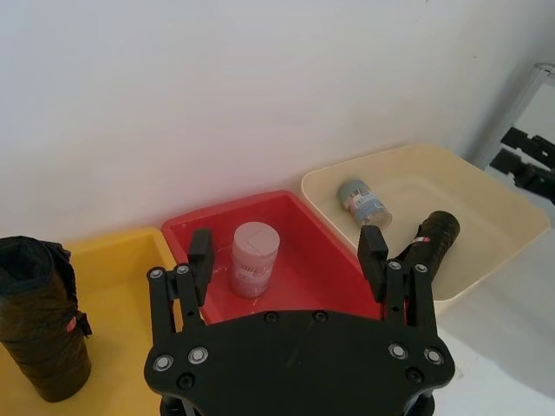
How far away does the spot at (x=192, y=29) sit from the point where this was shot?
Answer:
Approximately 290 millimeters.
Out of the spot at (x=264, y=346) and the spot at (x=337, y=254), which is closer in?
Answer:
the spot at (x=264, y=346)
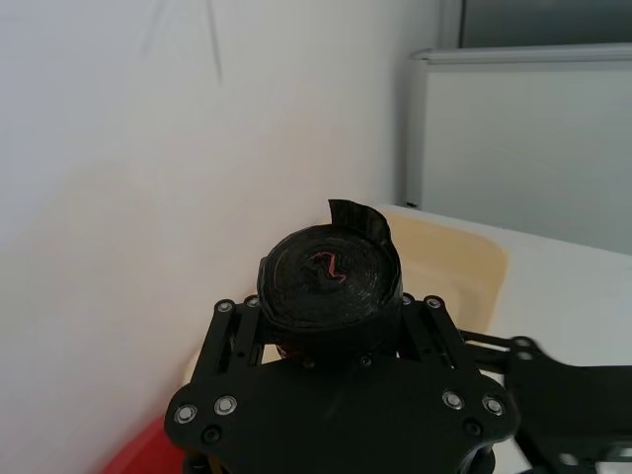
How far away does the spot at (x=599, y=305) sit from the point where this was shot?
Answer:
Approximately 491 millimeters.
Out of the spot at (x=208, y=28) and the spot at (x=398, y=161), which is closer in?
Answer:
the spot at (x=208, y=28)
